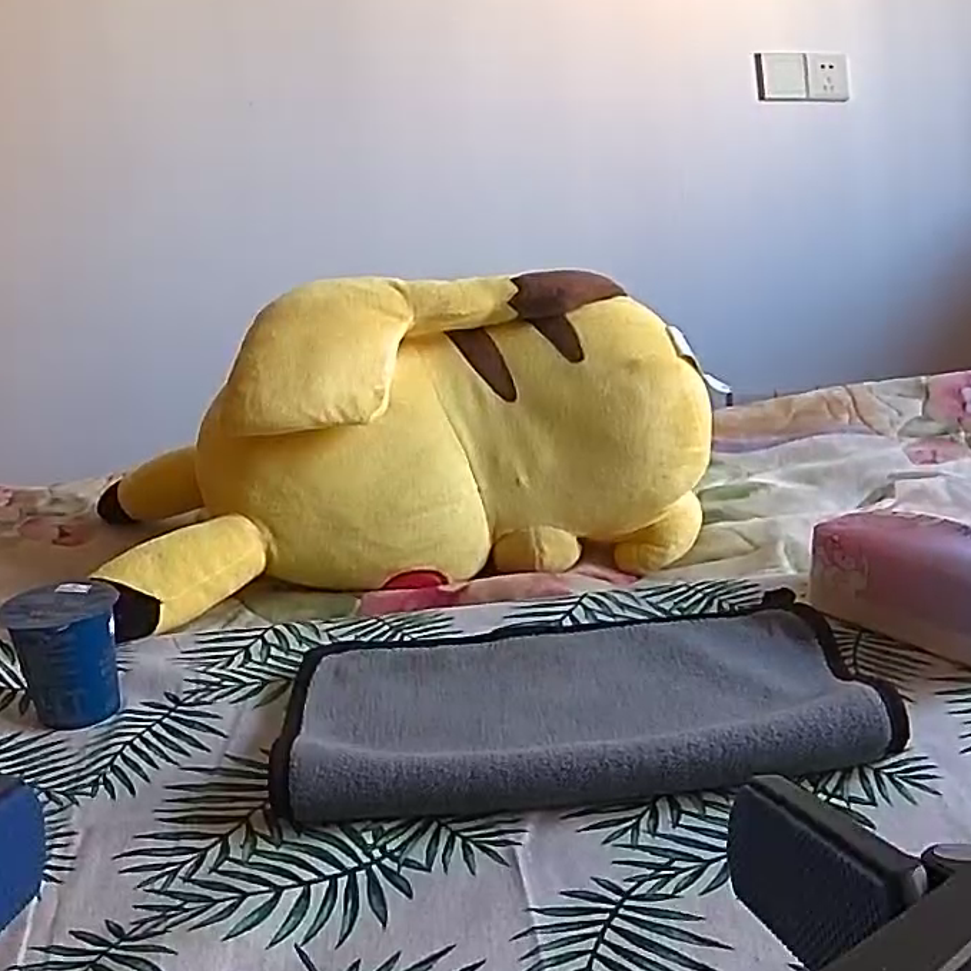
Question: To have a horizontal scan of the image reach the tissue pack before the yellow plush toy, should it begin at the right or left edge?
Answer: Right.

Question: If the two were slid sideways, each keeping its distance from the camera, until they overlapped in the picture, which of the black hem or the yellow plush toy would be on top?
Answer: The black hem.

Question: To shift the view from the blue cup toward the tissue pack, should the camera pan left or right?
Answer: Right.

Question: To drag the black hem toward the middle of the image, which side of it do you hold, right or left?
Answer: Right.

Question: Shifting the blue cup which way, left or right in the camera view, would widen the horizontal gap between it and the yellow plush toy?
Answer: Left.

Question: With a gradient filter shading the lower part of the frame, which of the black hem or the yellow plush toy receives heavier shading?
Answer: The black hem.

